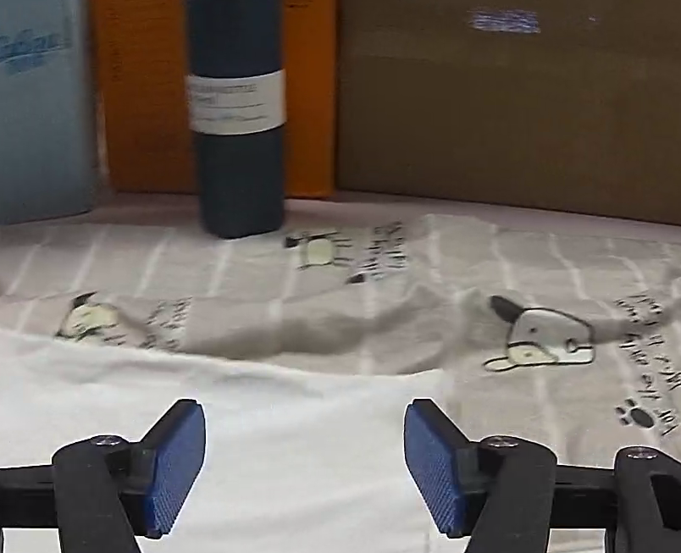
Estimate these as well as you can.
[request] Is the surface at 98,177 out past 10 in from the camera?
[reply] yes
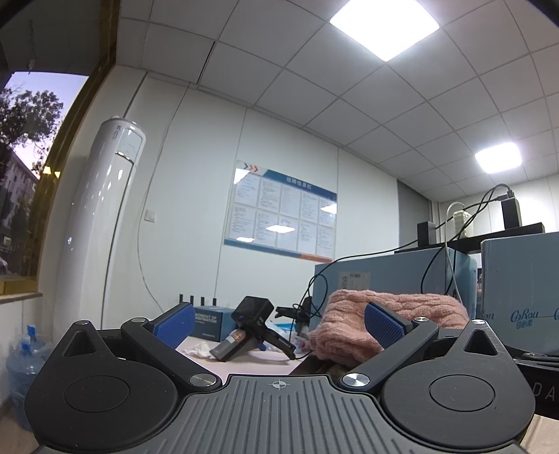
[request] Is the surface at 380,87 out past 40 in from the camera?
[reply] yes
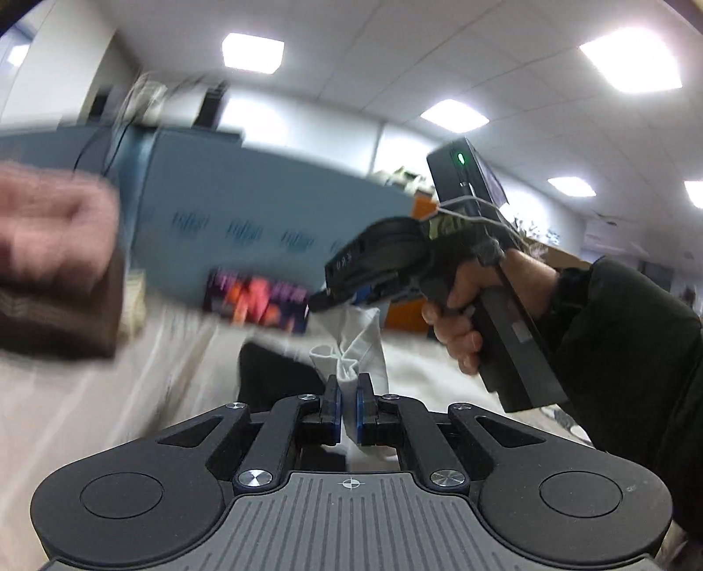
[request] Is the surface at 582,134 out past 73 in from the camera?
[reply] yes
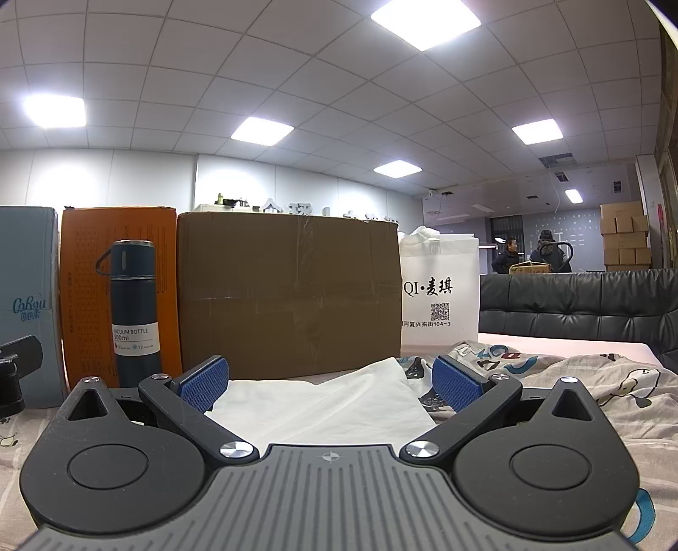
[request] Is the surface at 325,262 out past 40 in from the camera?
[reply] no
